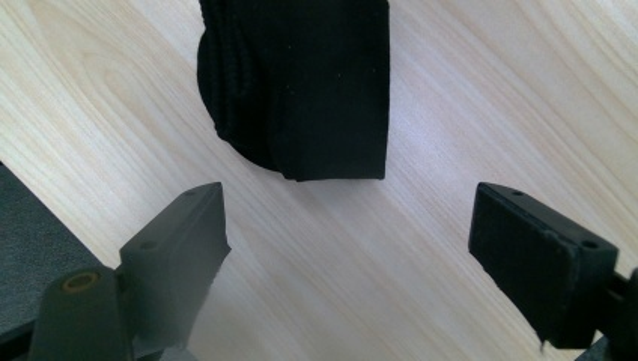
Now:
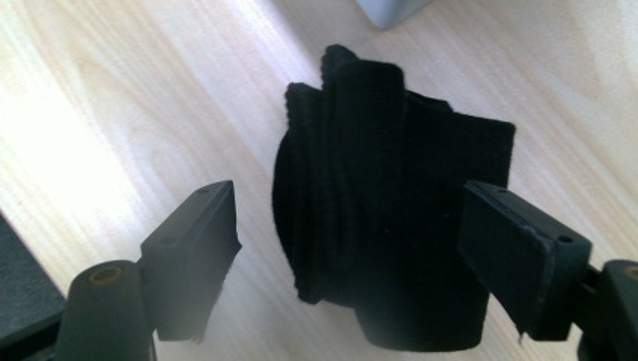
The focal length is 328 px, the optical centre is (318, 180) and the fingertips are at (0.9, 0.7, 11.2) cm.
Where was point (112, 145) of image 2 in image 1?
[69, 71]
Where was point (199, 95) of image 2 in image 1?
[137, 19]
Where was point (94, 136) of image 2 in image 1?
[52, 65]
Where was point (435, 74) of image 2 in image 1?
out of view
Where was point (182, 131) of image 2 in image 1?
[127, 51]
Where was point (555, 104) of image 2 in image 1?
out of view
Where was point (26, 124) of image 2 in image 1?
out of view
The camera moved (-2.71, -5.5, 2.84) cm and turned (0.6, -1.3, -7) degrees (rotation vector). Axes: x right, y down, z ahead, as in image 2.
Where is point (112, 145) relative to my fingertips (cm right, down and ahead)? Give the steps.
Match in image 1: (69, 71)
Lens distortion: small
Without the rotation = (69, 71) rotated by (-0.6, 1.3, 7) degrees = (96, 48)
Shift in y = 48 - 145 = -97 px
Pixels from centre = 48 - 180 = -132 px
Depth = (focal length × move down - pixels from centre × move ahead) / shift = (328 × (-5.5) - (-132) × 2.84) / (-97) = (-1804 - (-374.88)) / (-97) = -1429.12 / (-97) = 14.7 cm
Right of the camera = (x - centre x) × depth / focal length = (112 - 318) × 14.7 / 328 = -9.2 cm
Down from the camera = (y - centre y) × depth / focal length = (145 - 180) × 14.7 / 328 = -1.6 cm
Offset = (right, down, depth) - fingertips = (-9.2, -1.6, 14.7) - (0.9, 0.7, 11.2) = (-10.1, -2.3, 3.5) cm
Would the fingertips close on that exact spot? no
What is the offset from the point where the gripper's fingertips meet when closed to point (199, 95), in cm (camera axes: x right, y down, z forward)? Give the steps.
Match in image 1: (137, 19)
Lens distortion: small
Without the rotation = (137, 19) rotated by (-0.6, 1.3, 7) degrees = (168, 5)
Shift in y = 5 - 95 = -90 px
Pixels from centre = 5 - 180 = -175 px
Depth = (focal length × move down - pixels from centre × move ahead) / shift = (328 × (-5.5) - (-175) × 2.84) / (-90) = (-1804 - (-497)) / (-90) = -1307 / (-90) = 14.5 cm
Right of the camera = (x - centre x) × depth / focal length = (199 - 318) × 14.5 / 328 = -5.3 cm
Down from the camera = (y - centre y) × depth / focal length = (95 - 180) × 14.5 / 328 = -3.8 cm
Offset = (right, down, depth) - fingertips = (-5.3, -3.8, 14.5) - (0.9, 0.7, 11.2) = (-6.2, -4.5, 3.3) cm
Would the fingertips close on that exact spot? no
